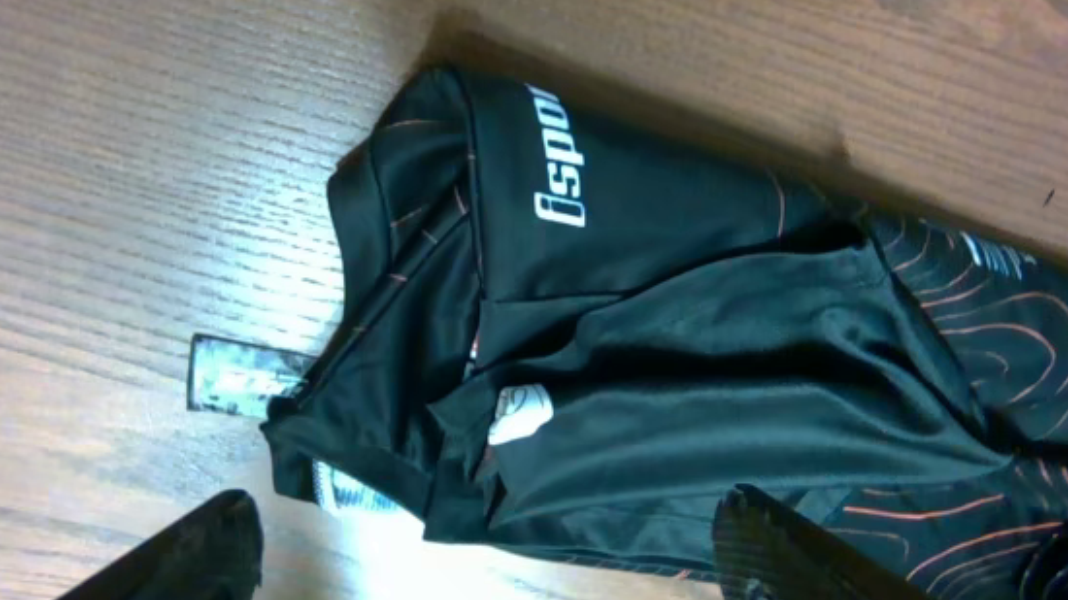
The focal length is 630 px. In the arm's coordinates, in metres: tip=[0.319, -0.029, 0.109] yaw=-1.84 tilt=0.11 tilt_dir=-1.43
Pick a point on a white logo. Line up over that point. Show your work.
White logo: pixel (558, 208)
Where the gripper would land: (452, 263)
Gap right in the picture ≈ 0.029 m
Gap up in the picture ≈ 0.022 m
Picture right, in the arm's axes = (cos(yaw), sin(yaw)) = (cos(-1.84), sin(-1.84)) = (-0.266, -0.964)
Picture up, in the arm's axes = (-sin(yaw), cos(yaw)) = (0.964, -0.266)
Move = gap right * picture right + gap up * picture up = 0.029 * (-0.266, -0.964) + 0.022 * (0.964, -0.266) = (0.013, -0.034) m
Target = tip + move = (0.319, -0.029) + (0.013, -0.034) = (0.332, -0.063) m
Length of the move = sqrt(0.013^2 + (-0.034)^2) = 0.036 m
Lined up to begin with (within 0.02 m)? 0.036 >= 0.02, so no
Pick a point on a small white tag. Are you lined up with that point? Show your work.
Small white tag: pixel (525, 402)
Where the gripper would land: (452, 263)
Gap right in the picture ≈ 0.022 m
Gap up in the picture ≈ -0.043 m
Picture right, in the arm's axes = (cos(yaw), sin(yaw)) = (cos(-1.84), sin(-1.84)) = (-0.266, -0.964)
Picture up, in the arm's axes = (-sin(yaw), cos(yaw)) = (0.964, -0.266)
Move = gap right * picture right + gap up * picture up = 0.022 * (-0.266, -0.964) + (-0.043) * (0.964, -0.266) = (-0.047, -0.010) m
Target = tip + move = (0.319, -0.029) + (-0.047, -0.010) = (0.272, -0.039) m
Length of the move = sqrt((-0.047)^2 + (-0.010)^2) = 0.048 m
Lined up (within 0.02 m)? 0.048 >= 0.02, so no
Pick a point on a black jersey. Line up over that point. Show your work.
Black jersey: pixel (649, 329)
Where the gripper would land: (452, 263)
Gap right in the picture ≈ 0.064 m
Gap up in the picture ≈ -0.023 m
Picture right, in the arm's axes = (cos(yaw), sin(yaw)) = (cos(-1.84), sin(-1.84)) = (-0.266, -0.964)
Picture up, in the arm's axes = (-sin(yaw), cos(yaw)) = (0.964, -0.266)
Move = gap right * picture right + gap up * picture up = 0.064 * (-0.266, -0.964) + (-0.023) * (0.964, -0.266) = (-0.039, -0.056) m
Target = tip + move = (0.319, -0.029) + (-0.039, -0.056) = (0.280, -0.085) m
Length of the move = sqrt((-0.039)^2 + (-0.056)^2) = 0.068 m
Lined up to begin with (within 0.02 m)? 0.068 >= 0.02, so no
